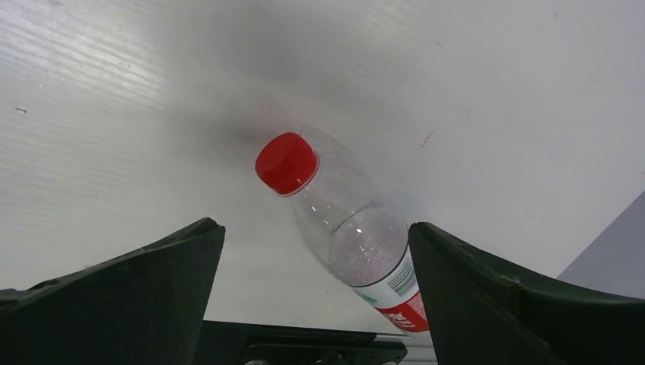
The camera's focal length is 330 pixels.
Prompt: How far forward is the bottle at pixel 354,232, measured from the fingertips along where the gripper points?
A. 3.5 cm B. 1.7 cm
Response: A. 3.5 cm

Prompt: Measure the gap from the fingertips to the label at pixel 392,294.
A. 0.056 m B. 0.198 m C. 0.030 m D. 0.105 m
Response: D. 0.105 m

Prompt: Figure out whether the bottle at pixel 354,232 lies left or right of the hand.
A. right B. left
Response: A. right

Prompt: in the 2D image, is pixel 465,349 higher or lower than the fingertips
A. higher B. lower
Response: B. lower

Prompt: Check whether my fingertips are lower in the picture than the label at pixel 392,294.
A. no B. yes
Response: A. no

